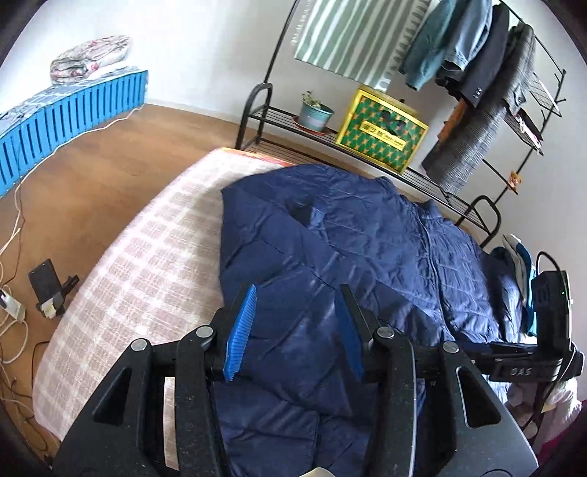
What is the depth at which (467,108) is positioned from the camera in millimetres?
629

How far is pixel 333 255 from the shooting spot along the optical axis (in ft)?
1.00

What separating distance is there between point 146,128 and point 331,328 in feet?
4.76

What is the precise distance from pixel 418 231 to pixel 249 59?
4.516 ft

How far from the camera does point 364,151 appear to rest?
2.931 ft

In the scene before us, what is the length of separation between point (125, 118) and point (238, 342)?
1.72 metres

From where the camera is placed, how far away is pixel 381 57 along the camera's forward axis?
0.66m

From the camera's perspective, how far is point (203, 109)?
1347 millimetres

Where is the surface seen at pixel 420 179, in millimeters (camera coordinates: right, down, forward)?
(685, -290, 1066)

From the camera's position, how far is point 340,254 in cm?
31.3

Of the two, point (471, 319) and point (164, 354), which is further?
point (471, 319)

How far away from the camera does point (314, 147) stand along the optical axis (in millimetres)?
1396

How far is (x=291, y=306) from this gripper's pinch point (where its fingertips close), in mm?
114

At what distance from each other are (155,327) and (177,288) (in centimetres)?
5.8

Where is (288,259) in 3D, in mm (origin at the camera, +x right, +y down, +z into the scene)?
(-7, 32, 274)

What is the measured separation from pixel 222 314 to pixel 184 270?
20.0 cm

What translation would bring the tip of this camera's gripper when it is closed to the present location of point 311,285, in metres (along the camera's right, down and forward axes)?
(0.021, 0.027, 0.130)

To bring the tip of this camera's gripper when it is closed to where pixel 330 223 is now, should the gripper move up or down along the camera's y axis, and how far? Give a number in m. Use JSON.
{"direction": "up", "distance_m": 0.051}

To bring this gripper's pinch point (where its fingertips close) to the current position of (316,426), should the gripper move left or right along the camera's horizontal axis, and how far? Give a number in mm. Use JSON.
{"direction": "right", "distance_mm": 21}

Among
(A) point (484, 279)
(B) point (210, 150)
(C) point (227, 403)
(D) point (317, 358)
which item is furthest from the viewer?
(B) point (210, 150)

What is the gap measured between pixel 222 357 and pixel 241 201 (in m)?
0.28

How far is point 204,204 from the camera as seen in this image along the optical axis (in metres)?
0.35

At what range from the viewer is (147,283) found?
23.2 centimetres

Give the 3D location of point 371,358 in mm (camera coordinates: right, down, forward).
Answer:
(27, 43, 66)

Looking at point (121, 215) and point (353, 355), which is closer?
point (353, 355)

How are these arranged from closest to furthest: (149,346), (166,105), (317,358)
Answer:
1. (149,346)
2. (317,358)
3. (166,105)

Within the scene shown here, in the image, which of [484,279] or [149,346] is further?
[484,279]
